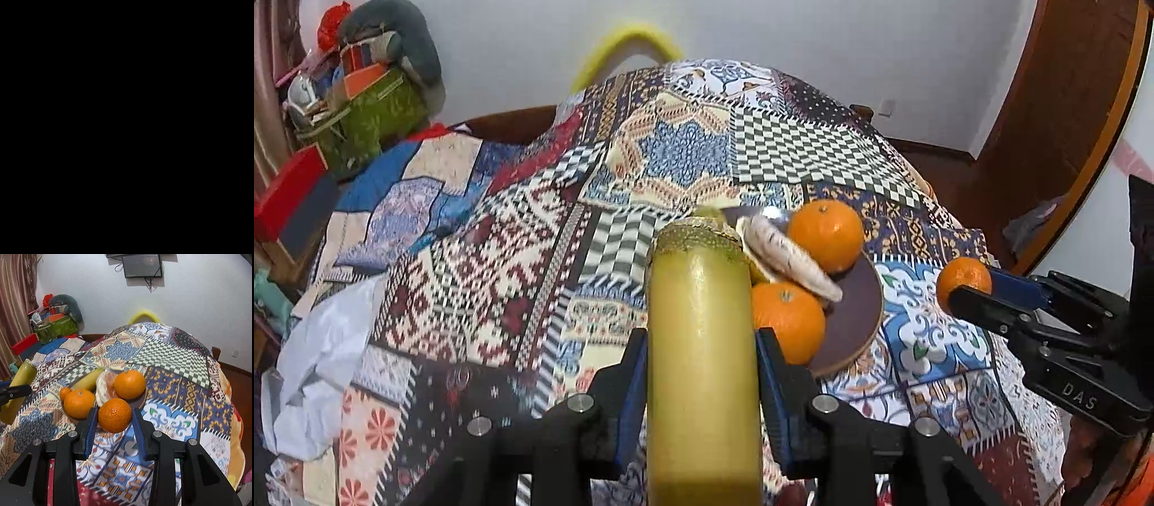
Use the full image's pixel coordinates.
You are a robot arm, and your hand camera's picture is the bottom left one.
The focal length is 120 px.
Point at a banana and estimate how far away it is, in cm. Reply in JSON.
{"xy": [88, 380], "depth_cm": 28.3}
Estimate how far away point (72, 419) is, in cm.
21.1
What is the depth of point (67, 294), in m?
1.302
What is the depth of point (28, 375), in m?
0.159
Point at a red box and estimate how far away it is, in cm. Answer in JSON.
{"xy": [24, 344], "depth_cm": 84.2}
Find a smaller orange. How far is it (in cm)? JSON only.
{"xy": [65, 392], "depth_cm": 23.9}
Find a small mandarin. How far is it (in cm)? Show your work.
Pixel: (115, 409)
Edge pixels: (104, 430), (124, 400)
Apparent size = sqrt((124 - 104)^2 + (430 - 400)^2) = 36 px
Real size ≈ 3.6 cm
Distance = focal length * real size / apparent size = 120 * 3.6 / 36 = 12.0 cm
